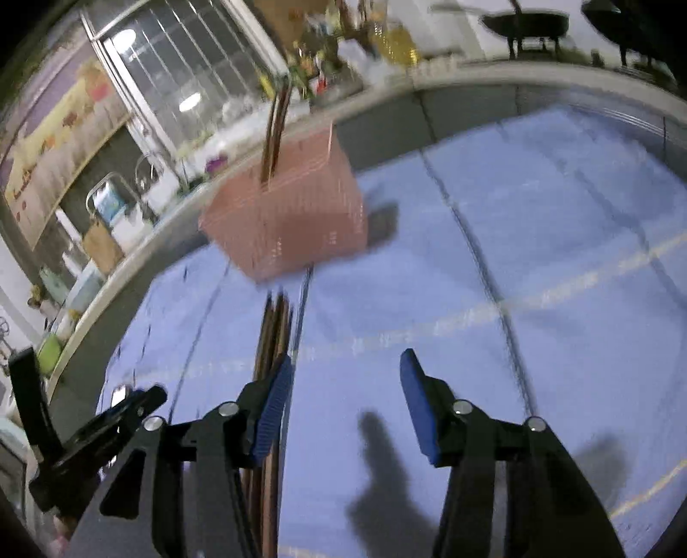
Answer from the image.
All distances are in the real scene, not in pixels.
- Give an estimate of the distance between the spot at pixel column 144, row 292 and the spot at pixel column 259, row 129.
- 68.3 centimeters
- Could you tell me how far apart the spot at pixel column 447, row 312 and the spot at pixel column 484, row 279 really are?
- 4.0 centimeters
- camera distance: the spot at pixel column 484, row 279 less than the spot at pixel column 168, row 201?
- yep
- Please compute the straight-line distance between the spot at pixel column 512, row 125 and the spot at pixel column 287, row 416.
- 53.7 centimeters
